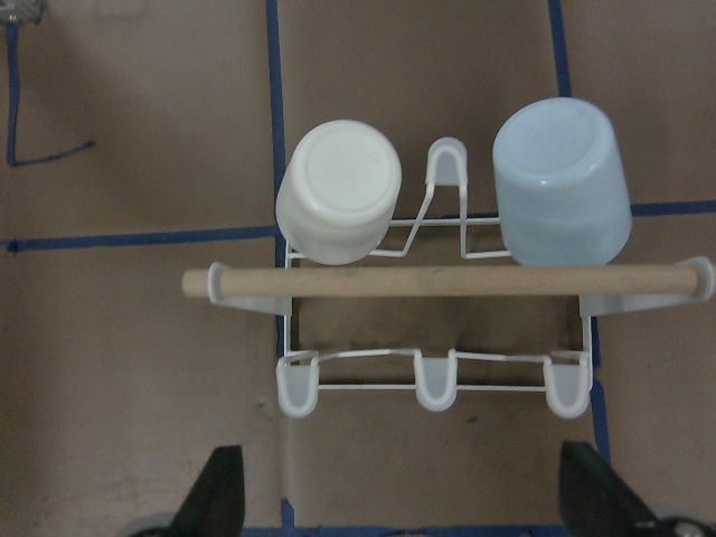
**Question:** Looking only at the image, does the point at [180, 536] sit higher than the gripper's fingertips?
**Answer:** No

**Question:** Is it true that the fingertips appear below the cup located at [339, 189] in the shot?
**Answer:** Yes

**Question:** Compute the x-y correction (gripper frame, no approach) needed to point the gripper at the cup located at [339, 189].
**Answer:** Left by 2.3 cm, then up by 8.6 cm

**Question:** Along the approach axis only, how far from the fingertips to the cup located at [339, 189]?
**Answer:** ~11.6 cm

